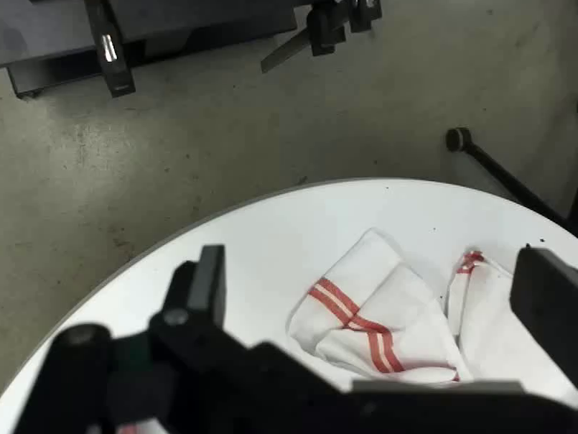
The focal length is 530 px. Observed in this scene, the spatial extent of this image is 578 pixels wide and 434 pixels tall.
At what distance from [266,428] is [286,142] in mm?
1214

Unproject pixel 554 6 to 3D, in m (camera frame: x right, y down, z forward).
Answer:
(0.697, -0.555, 1.403)

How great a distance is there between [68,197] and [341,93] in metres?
0.69

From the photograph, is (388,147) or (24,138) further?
(388,147)

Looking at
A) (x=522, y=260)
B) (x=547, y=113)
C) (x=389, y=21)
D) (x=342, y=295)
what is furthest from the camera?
(x=547, y=113)

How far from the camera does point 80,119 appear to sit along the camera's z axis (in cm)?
115.0

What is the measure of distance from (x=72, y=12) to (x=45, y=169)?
0.83 metres

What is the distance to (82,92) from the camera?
3.748 ft

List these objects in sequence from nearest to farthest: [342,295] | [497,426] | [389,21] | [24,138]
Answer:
[497,426], [342,295], [24,138], [389,21]

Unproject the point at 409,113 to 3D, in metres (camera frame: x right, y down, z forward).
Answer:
(0.307, -0.264, 1.353)

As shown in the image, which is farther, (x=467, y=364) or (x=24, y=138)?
(x=24, y=138)

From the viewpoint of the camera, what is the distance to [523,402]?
0.10 metres

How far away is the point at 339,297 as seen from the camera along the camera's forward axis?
0.53 m

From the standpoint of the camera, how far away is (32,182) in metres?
1.15

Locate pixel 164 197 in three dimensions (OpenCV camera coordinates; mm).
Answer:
(-292, -45, 1227)

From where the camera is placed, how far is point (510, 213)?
1.904 ft

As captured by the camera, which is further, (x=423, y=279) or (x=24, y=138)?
(x=24, y=138)

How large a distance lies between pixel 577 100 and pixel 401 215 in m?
1.19

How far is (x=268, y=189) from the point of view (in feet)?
4.23

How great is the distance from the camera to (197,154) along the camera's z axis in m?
1.23

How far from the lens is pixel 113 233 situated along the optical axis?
1209 mm

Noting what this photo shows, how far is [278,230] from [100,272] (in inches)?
32.64

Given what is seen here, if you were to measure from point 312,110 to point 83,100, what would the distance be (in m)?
0.53
